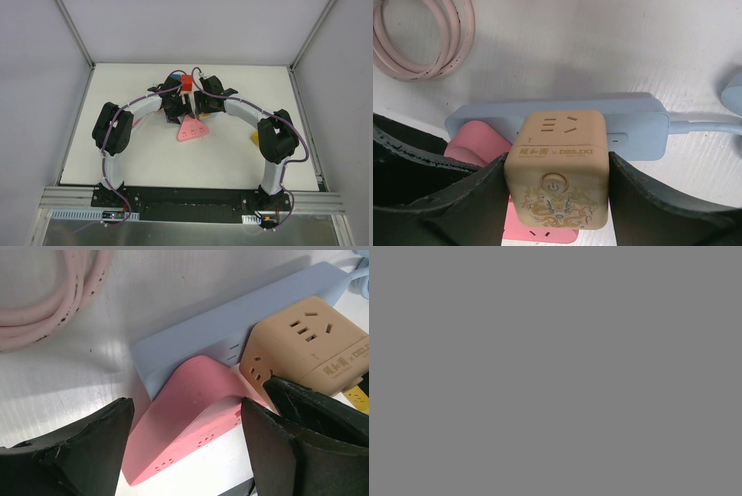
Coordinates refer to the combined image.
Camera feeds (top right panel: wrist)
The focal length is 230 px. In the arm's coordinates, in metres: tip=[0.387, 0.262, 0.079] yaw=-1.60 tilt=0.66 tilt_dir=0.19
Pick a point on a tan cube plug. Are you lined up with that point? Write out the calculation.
Tan cube plug: pixel (556, 175)
Where the gripper would land if lowered straight down: (559, 156)
Gap right in the image ≈ 0.006 m
Gap up in the image ≈ 0.004 m
Image right, in the arm's axes = (cos(yaw), sin(yaw)) = (cos(-1.60), sin(-1.60)) = (-0.029, -1.000)
Image up, in the arm's axes = (-sin(yaw), cos(yaw)) = (1.000, -0.029)
Move = gap right * image right + gap up * image up = 0.006 * (-0.029, -1.000) + 0.004 * (1.000, -0.029) = (0.004, -0.006) m
Goal = tip + move = (0.387, 0.262) + (0.004, -0.006) = (0.391, 0.256) m
Distance to move = sqrt(0.004^2 + (-0.006)^2) = 0.007 m
Lined up (within 0.02 m)? 0.007 < 0.02, so yes
